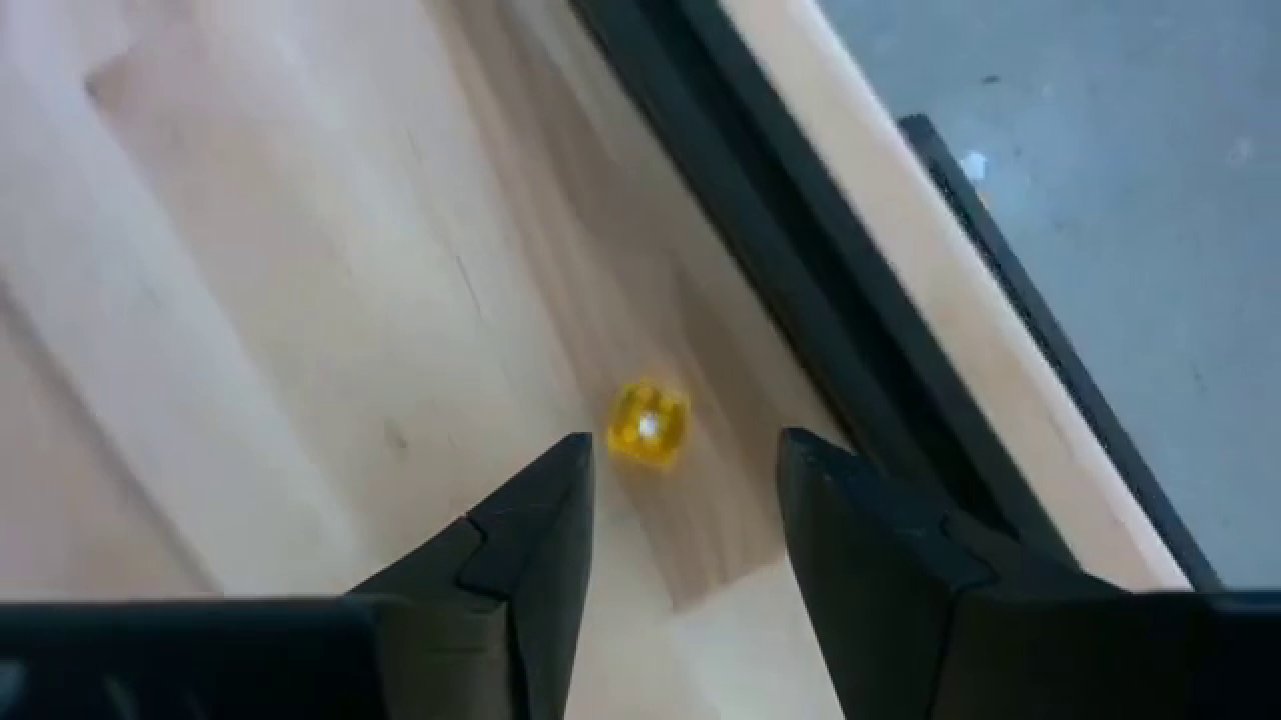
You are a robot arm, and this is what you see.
Prompt: The tiny translucent yellow die at pixel (x=651, y=411) less wide than 3 centimeters?
A: Yes B: No
Response: A: Yes

